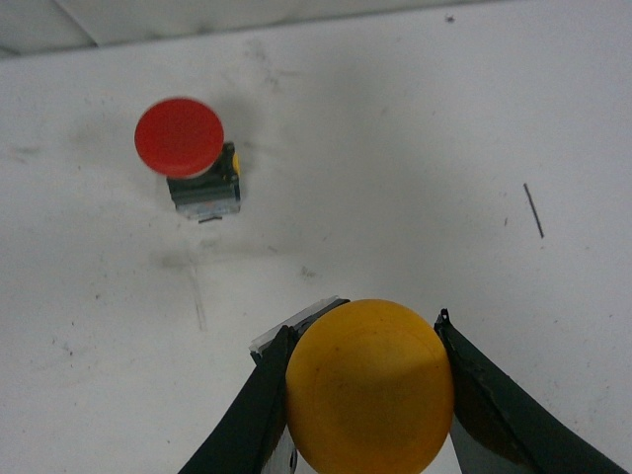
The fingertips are 5 inches off the work surface.
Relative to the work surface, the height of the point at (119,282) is 0 inches.
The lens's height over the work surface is 9 inches.
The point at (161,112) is 3 inches above the work surface.
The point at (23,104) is 0 inches above the work surface.
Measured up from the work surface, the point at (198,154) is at 3 inches.
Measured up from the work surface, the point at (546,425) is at 7 inches.
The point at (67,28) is 1 inch above the work surface.
